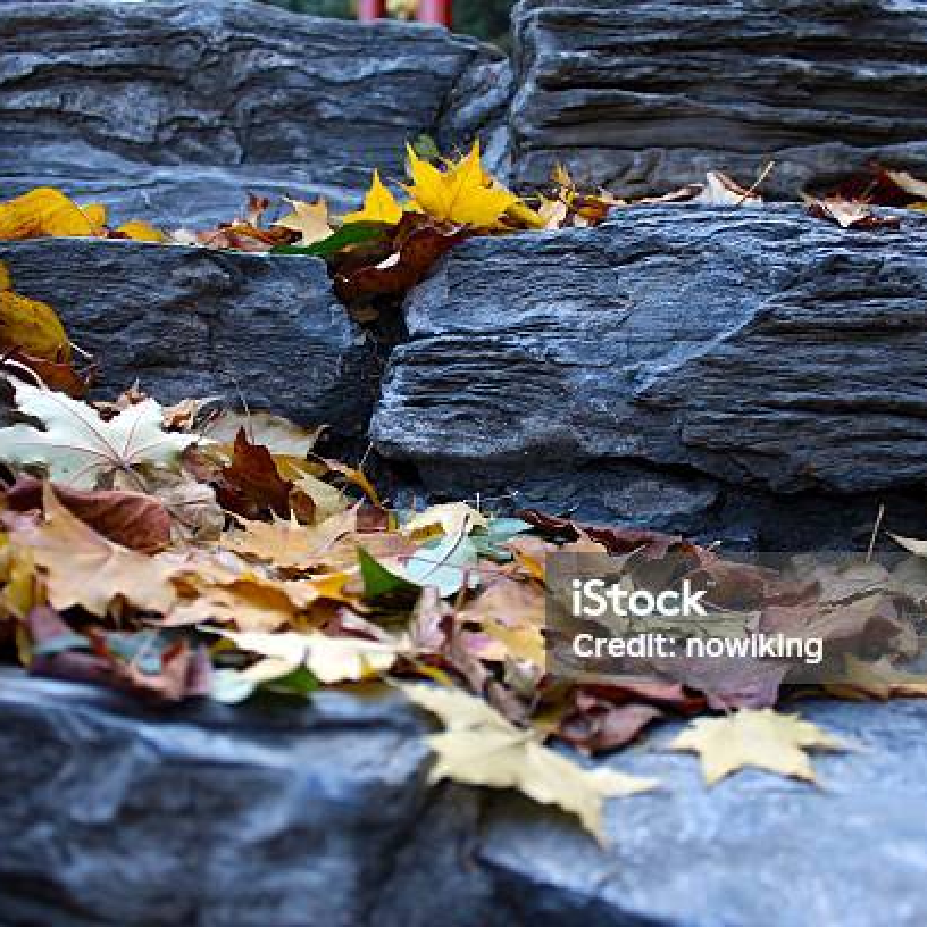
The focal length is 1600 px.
Depth check: which is nearer the camera, the pile of fallen leaves at [316, 594] or the green leaf at [337, 239]? the pile of fallen leaves
Kindly provide the distance between the pile of fallen leaves at [316, 594] and the maple leaf at [514, 757]. 153 mm
Say the depth of the maple leaf at [514, 757]. 736 mm
